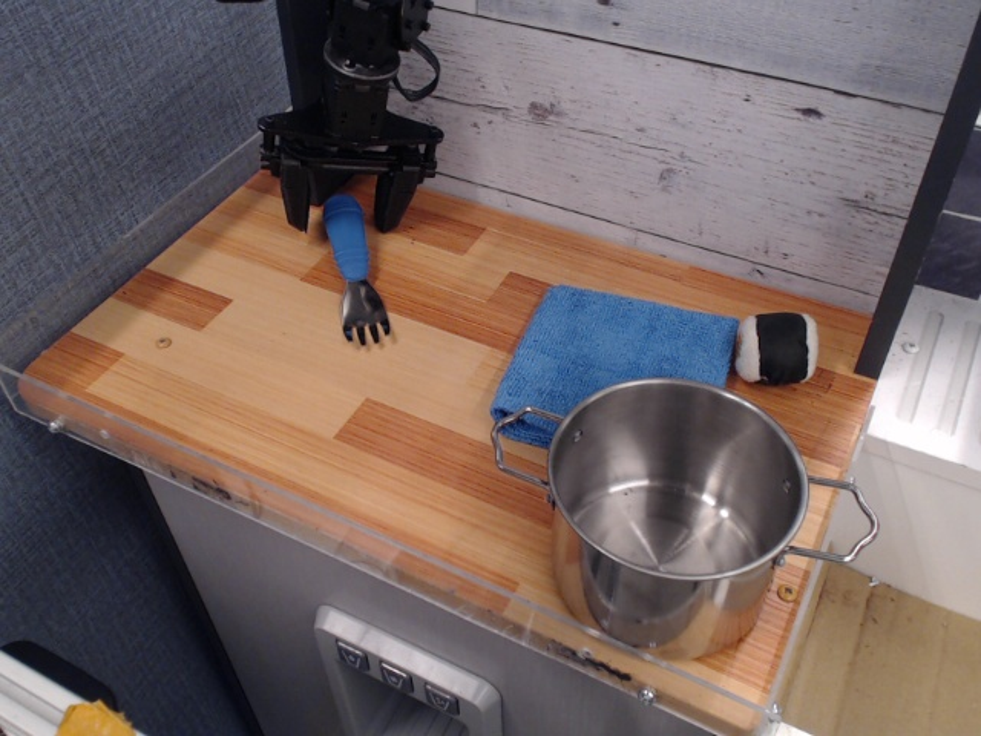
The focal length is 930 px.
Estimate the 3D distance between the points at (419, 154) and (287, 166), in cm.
7.7
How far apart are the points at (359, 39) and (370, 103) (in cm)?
3.8
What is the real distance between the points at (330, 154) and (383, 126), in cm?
3.5
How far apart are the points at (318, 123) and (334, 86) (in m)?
0.03
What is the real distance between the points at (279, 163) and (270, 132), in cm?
2.2
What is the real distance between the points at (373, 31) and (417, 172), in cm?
9.4
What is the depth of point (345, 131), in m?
0.51
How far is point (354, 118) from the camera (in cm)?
50.9
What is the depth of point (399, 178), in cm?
54.3
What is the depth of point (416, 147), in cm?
54.4
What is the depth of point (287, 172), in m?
0.52
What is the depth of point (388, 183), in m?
0.57
